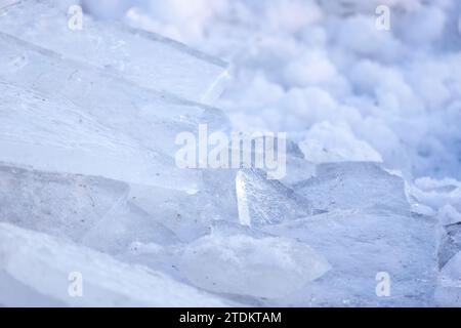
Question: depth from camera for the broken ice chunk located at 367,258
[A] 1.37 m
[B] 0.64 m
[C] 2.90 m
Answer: A

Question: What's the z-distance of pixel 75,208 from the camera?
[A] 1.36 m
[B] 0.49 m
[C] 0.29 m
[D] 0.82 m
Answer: A

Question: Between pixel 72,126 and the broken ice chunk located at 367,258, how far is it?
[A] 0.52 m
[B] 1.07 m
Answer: A

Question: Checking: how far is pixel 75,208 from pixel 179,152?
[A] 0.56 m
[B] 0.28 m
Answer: B

